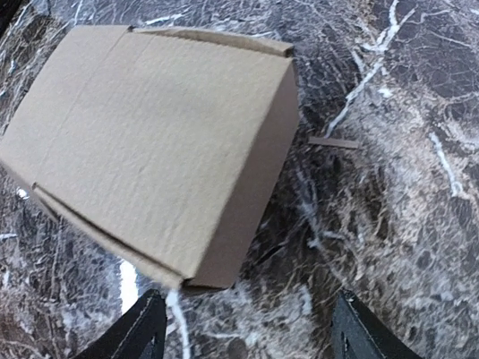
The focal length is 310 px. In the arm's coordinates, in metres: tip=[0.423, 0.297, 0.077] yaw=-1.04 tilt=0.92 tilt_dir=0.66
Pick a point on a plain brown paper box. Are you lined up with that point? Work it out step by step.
Plain brown paper box: pixel (147, 136)
Going straight down, the gripper lands at: (271, 301)
Gap right in the image ≈ -0.046 m
Gap up in the image ≈ 0.069 m
Image right, in the arm's axes = (cos(yaw), sin(yaw)) = (cos(-1.04), sin(-1.04)) = (0.506, -0.862)
Image up, in the arm's axes = (-sin(yaw), cos(yaw)) = (0.862, 0.506)
Move = gap right × image right + gap up × image up = -0.046 × (0.506, -0.862) + 0.069 × (0.862, 0.506) = (0.036, 0.075) m
Target = tip + move = (0.423, 0.297) + (0.036, 0.075) = (0.459, 0.372) m
Length of the move = √(0.036² + 0.075²) = 0.083 m
Lined up (within 0.02 m)? 0.083 ≥ 0.02, so no
